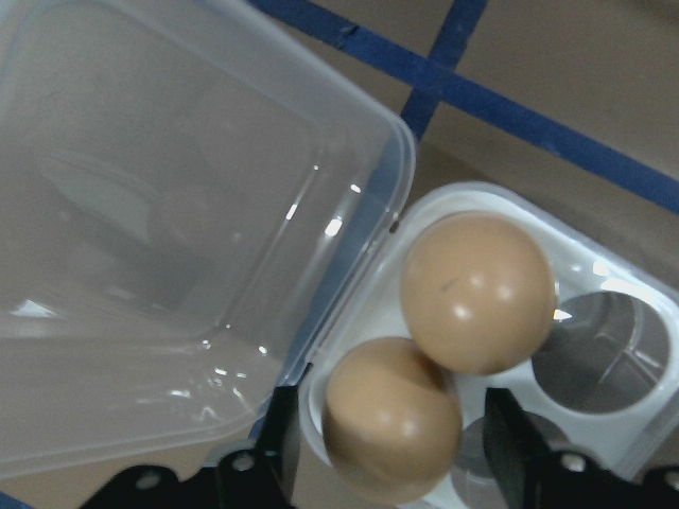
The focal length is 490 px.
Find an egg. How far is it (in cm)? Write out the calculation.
Position in the image: (393, 421)
Edge pixels: (328, 454), (449, 389)
Apparent span = √((449 − 328)² + (454 − 389)²) = 137 px
Actual span ≈ 3.9 cm
Depth = focal length × actual span / apparent span = 490 × 3.9 / 137 = 13.9 cm
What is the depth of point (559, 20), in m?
0.159
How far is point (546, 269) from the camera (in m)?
0.127
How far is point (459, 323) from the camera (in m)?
0.123
